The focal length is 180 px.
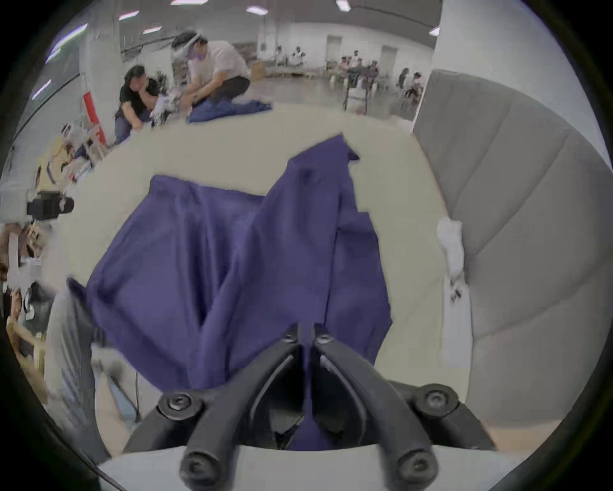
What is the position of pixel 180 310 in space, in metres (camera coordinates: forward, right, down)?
(0.209, -0.180, 0.093)

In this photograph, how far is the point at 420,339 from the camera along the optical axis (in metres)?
0.22

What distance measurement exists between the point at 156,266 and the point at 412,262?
45.7 cm

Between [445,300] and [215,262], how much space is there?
15.29 inches

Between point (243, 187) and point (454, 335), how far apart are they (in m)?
0.51

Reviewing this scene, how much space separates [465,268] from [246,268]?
0.41 m

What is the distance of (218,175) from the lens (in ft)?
1.33

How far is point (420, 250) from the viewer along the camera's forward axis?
1.020 feet

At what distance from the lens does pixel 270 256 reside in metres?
0.25

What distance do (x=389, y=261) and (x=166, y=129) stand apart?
1.21 metres

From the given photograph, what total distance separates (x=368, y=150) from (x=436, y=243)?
36.3 cm

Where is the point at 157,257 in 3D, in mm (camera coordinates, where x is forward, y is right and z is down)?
(253, -267, 20)

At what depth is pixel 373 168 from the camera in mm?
452

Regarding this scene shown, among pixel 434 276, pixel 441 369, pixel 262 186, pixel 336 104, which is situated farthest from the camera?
pixel 336 104

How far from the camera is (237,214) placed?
31.1 cm

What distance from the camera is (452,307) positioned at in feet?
0.79

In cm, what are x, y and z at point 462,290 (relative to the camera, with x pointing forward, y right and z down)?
(25.4, 29.4, 8.4)

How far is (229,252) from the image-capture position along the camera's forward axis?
0.885 feet

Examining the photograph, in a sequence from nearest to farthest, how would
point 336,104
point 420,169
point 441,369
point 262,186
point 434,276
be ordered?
point 441,369 → point 434,276 → point 262,186 → point 420,169 → point 336,104

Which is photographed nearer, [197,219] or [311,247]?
[311,247]

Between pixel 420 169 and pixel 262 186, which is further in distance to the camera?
pixel 420 169

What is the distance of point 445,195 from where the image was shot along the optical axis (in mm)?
399

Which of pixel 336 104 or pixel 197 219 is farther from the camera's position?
pixel 336 104
